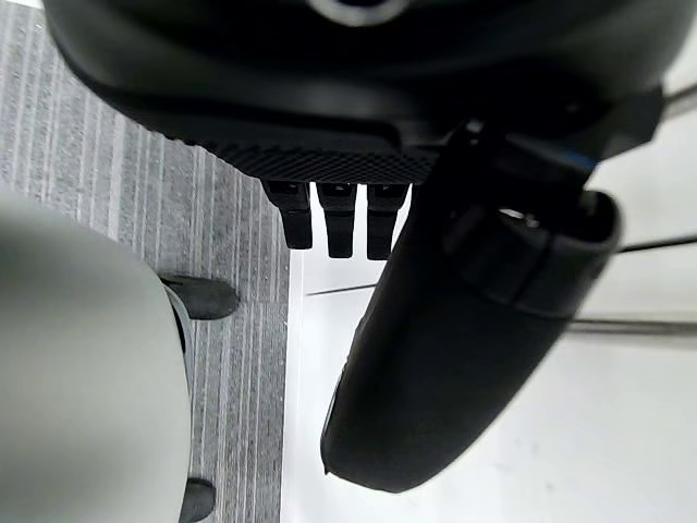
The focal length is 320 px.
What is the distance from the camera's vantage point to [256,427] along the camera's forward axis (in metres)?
0.556

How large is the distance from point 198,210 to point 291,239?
1.514 ft

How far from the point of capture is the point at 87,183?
48.3cm

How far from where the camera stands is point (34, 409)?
0.116 m

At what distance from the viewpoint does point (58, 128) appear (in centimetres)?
47.2

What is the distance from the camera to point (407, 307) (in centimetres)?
4.6

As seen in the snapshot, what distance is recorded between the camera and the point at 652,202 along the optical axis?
106 mm

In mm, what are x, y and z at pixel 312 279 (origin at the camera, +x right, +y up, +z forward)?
(-75, -3, 471)

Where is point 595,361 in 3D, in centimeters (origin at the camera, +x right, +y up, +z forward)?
(8.5, -3.1, 12.0)

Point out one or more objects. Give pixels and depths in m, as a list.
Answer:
- striped grey floor [219, 272]: 0.548 m

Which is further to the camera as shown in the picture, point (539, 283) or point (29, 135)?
point (29, 135)

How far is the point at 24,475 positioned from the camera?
0.076 m

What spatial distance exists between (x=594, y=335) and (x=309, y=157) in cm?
11.9

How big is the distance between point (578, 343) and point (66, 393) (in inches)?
8.04

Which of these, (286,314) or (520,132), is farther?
(286,314)

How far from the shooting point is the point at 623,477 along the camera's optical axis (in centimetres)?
11.0

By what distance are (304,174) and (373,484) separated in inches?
3.04

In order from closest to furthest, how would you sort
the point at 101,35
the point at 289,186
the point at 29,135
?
the point at 101,35
the point at 289,186
the point at 29,135
